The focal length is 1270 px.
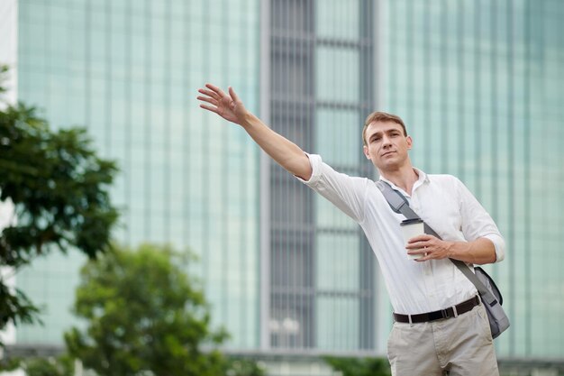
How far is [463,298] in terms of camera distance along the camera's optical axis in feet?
19.5

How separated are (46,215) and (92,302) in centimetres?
3189

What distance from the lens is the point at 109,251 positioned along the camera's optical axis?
25453mm

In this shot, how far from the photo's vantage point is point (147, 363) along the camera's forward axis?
52812 mm

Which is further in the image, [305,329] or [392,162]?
[305,329]

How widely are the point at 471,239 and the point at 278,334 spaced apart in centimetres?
7332

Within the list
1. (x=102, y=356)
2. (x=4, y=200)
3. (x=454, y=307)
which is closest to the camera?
(x=454, y=307)

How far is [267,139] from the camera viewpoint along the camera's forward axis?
606 centimetres

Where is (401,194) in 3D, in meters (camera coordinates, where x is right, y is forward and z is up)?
(0.57, 6.12, -0.03)

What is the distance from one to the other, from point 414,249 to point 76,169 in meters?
19.8

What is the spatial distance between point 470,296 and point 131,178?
74132mm

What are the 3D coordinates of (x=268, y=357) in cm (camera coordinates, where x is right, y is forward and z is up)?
(-81, 7881, -1049)

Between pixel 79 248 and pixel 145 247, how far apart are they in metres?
33.3

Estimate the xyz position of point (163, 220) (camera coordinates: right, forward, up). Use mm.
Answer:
(-7406, 79562, -2028)

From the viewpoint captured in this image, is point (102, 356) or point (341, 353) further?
point (341, 353)

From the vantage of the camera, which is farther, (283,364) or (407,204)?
(283,364)

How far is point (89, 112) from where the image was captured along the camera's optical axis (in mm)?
79312

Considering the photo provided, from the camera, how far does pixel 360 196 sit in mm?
6156

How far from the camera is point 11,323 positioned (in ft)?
71.8

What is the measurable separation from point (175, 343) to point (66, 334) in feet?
16.9

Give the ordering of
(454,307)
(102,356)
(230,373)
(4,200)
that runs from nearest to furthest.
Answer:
(454,307)
(4,200)
(102,356)
(230,373)

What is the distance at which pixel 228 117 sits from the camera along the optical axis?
6.16 meters

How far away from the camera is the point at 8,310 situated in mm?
21312
